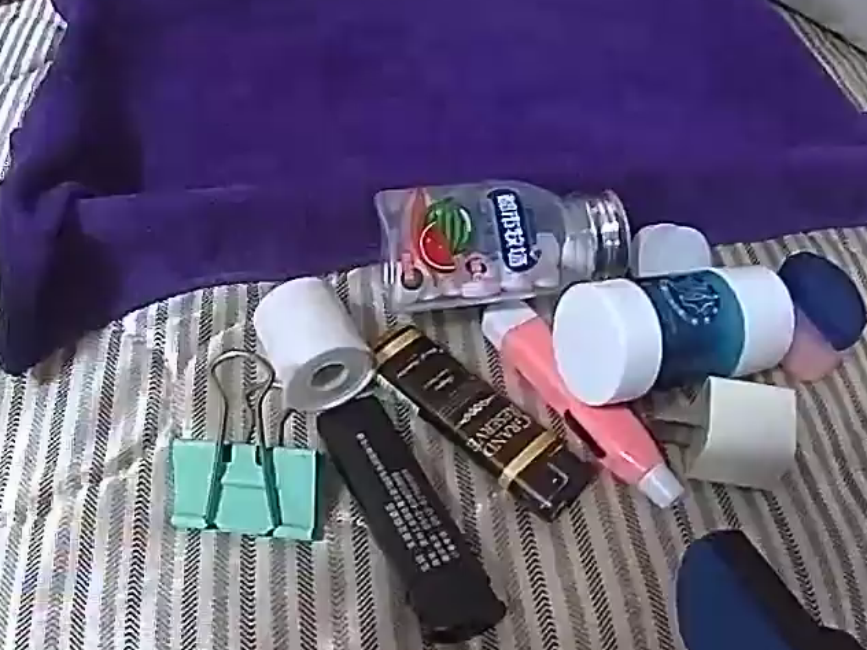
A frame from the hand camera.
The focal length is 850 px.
Q1. What would a ruler say the white tape roll at (312, 342) is, lengthwise in metres? No need to be exact. Answer in JSON.
A1. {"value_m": 0.04}

Q2. How wide is the white tape roll at (312, 342), for grasping purposes in metres? No need to be exact. Answer in JSON.
A2. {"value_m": 0.03}

Q3. Estimate, in the real 3D scene, the distance from the purple towel at (243, 76) to the white tape roll at (312, 342). (in metres) No need to be exact. Answer in JSON.
A3. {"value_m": 0.17}

